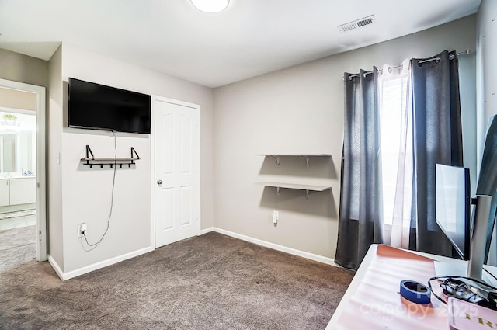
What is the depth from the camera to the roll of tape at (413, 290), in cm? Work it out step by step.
Edge pixels: (399, 288), (430, 296)
Actual size across the view ≈ 13.2 cm
Size in pixels = √((430 − 399)² + (296 − 288)²) = 32 px
Focal length ≈ 230 px
Depth = focal length × actual size ÷ size in pixels = 230 × 13.2 ÷ 32 = 94.9 cm
